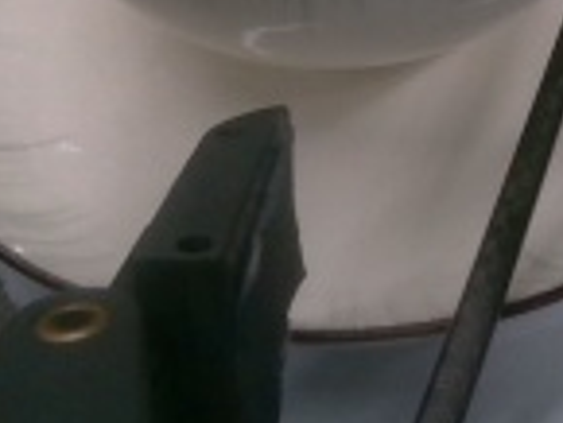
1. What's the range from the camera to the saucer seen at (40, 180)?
approx. 0.158 metres
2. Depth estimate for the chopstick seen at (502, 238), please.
approx. 0.124 metres
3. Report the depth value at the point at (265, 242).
approx. 0.082 metres
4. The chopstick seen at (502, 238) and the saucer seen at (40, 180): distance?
approx. 0.084 metres
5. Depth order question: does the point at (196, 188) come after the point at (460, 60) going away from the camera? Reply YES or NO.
NO
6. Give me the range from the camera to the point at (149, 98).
approx. 0.172 metres
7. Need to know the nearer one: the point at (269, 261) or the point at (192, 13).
the point at (269, 261)
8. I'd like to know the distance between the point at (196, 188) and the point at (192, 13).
approx. 0.051 metres
